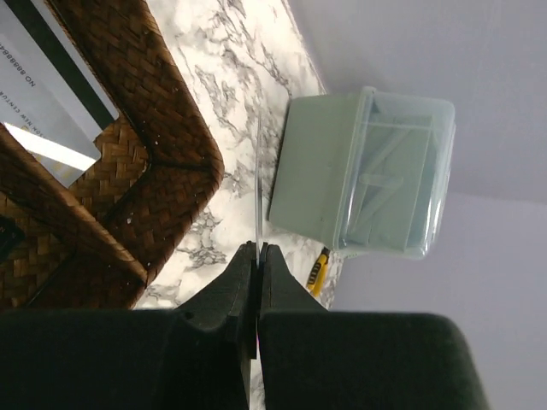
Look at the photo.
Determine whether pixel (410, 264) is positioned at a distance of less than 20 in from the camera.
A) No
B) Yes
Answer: A
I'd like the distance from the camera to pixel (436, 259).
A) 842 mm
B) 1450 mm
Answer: A
